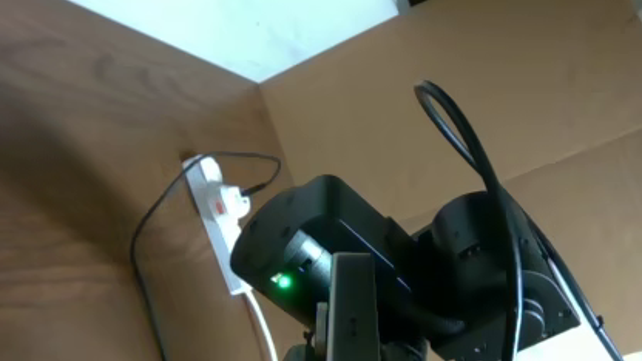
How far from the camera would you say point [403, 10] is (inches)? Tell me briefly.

Roughly 41.3 inches.

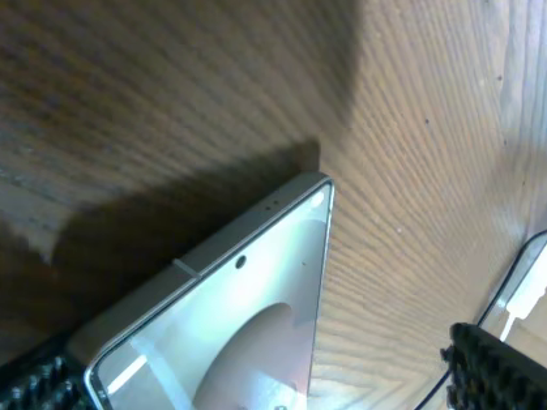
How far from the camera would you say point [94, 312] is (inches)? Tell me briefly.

Roughly 3.8 inches.

